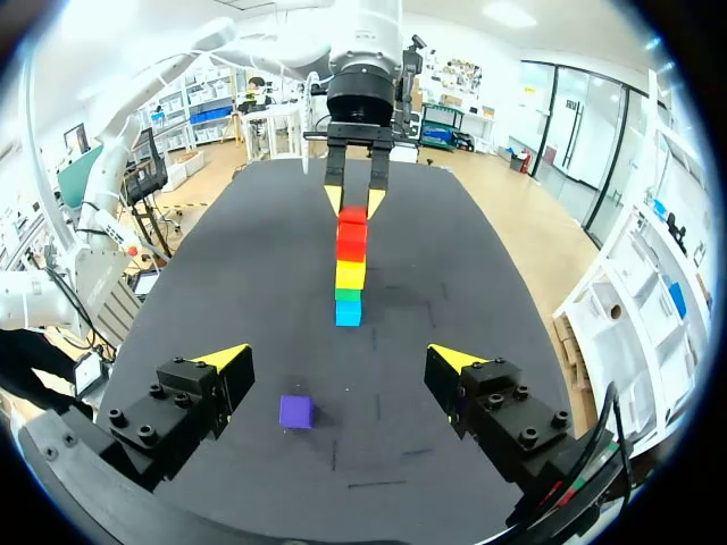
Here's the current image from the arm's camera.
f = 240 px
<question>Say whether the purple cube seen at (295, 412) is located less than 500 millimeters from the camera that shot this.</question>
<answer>Yes</answer>
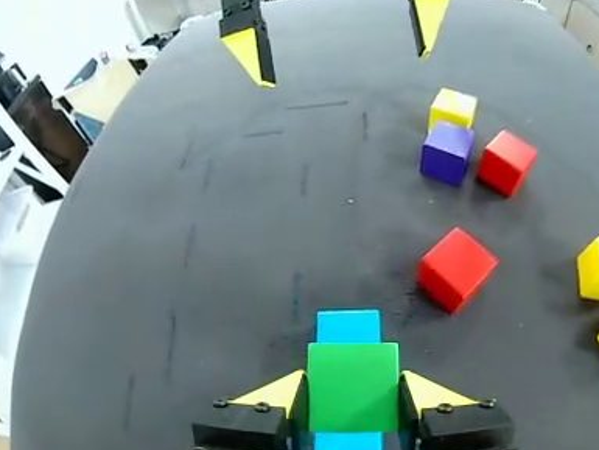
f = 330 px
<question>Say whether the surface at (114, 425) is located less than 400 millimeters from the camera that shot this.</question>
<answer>Yes</answer>
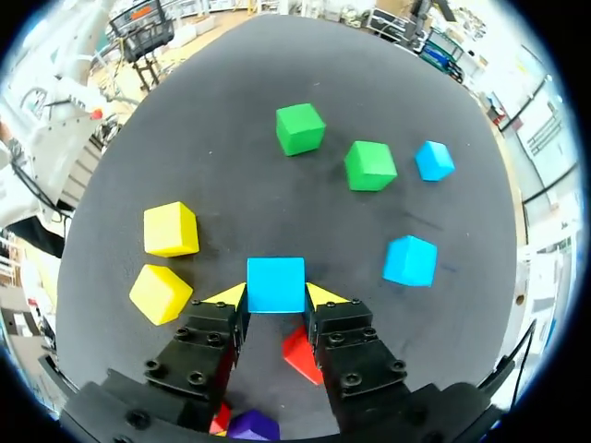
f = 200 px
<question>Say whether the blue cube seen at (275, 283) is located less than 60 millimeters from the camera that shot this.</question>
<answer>No</answer>
